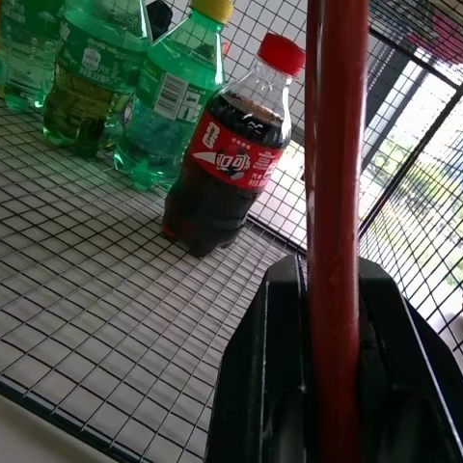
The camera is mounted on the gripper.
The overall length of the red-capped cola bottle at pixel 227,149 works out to 14.8 cm.
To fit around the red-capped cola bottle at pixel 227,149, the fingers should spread 5.6 cm.
